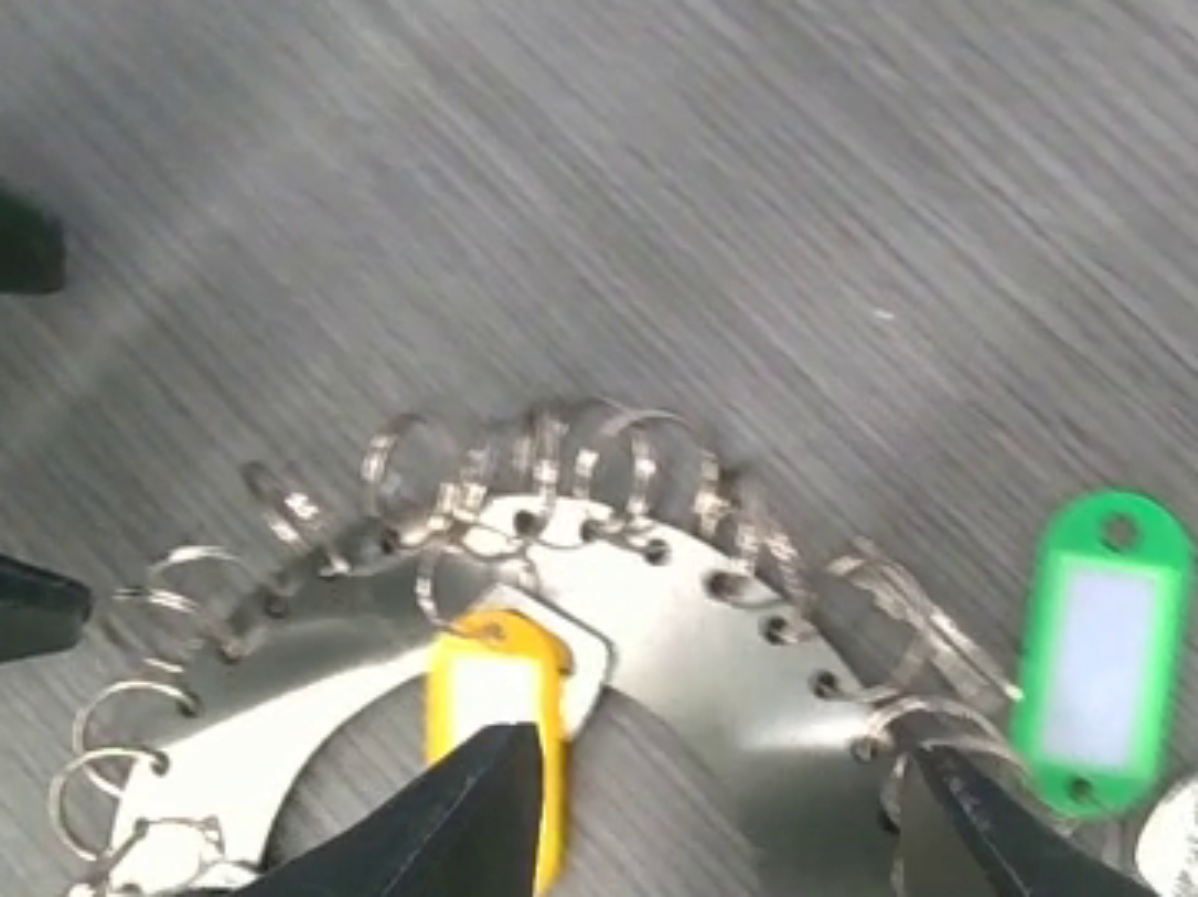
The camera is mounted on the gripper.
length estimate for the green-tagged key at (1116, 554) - 5 centimetres.
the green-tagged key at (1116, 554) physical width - 2 centimetres.
